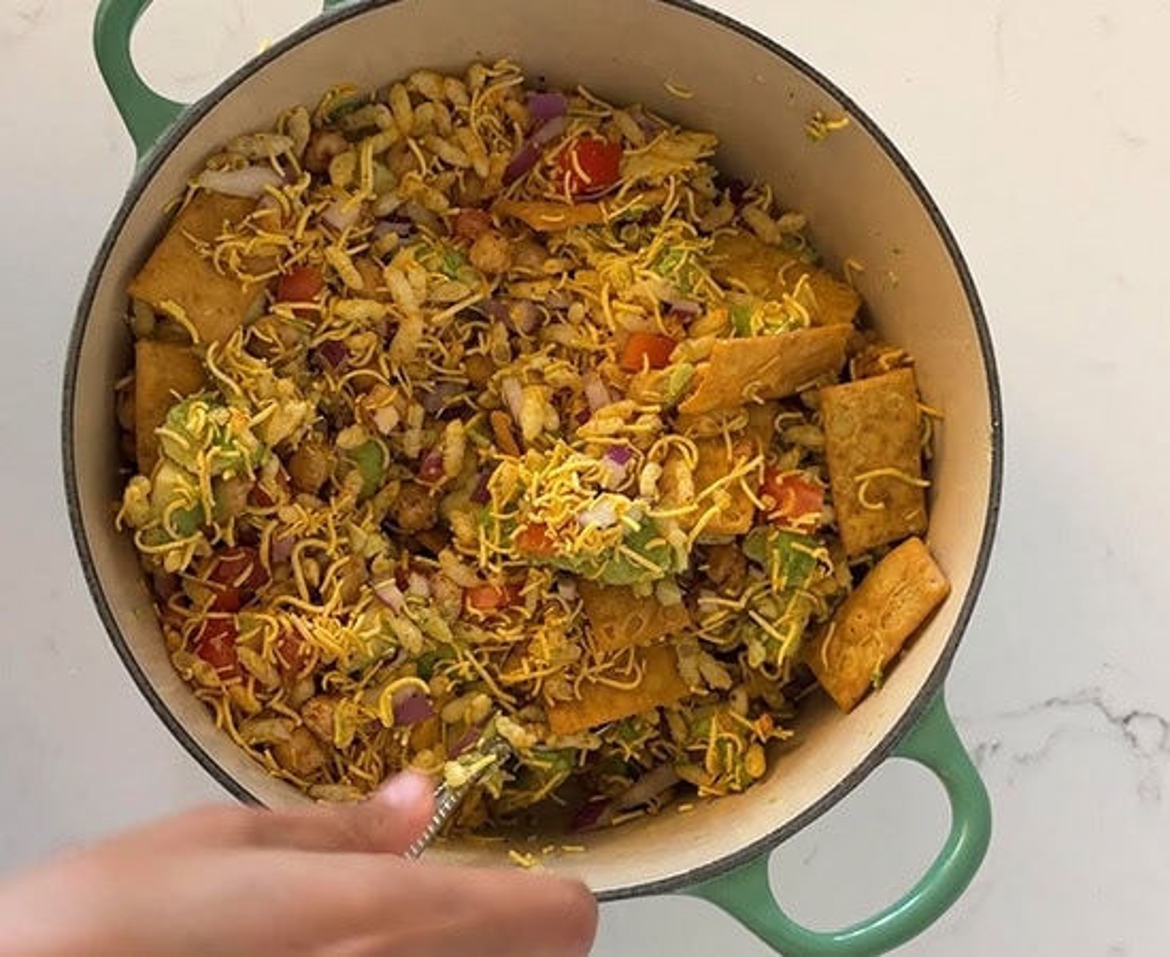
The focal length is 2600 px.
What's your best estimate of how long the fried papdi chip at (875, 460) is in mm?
50
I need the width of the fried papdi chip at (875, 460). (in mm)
28
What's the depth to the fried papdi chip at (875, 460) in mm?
778
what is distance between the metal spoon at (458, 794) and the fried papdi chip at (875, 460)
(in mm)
158
